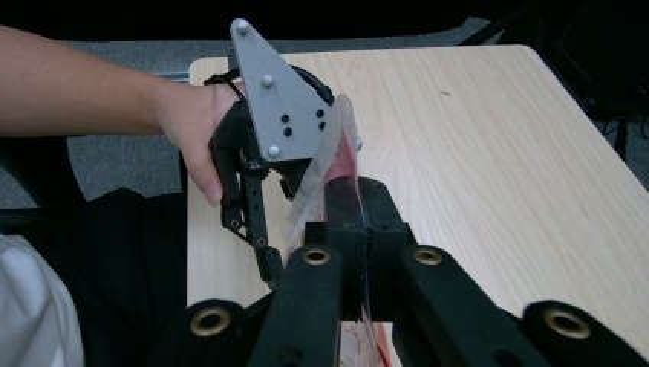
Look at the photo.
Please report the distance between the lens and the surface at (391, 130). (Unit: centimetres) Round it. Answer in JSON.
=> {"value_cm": 46}
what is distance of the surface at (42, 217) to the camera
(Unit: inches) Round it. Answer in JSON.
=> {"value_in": 16}
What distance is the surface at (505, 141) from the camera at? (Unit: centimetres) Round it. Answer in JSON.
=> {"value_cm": 47}
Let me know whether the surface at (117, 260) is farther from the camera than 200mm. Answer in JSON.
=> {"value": true}
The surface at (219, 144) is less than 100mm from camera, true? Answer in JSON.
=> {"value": false}
